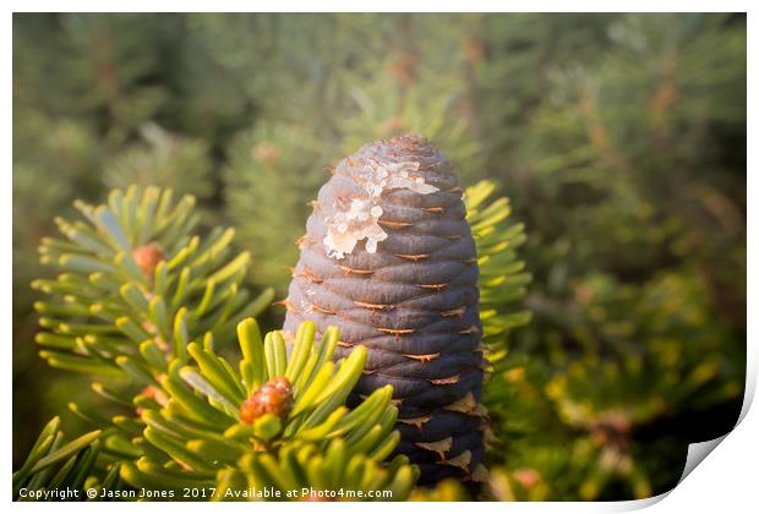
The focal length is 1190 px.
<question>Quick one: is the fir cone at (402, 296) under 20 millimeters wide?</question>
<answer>no</answer>
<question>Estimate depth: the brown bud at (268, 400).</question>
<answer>188 millimeters</answer>
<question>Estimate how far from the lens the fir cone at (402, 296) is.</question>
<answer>205 millimeters</answer>
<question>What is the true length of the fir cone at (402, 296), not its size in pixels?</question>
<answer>59 millimeters</answer>
